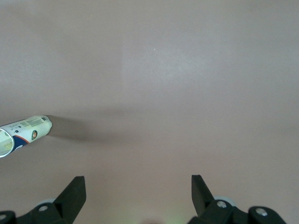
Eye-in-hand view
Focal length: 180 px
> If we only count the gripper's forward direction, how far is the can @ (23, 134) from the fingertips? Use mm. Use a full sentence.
Moving straight along its axis, the tool tip reaches the level of the can @ (23, 134) after 301mm.
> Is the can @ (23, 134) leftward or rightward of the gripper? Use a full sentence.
In this image, the can @ (23, 134) sits on the gripper's left.
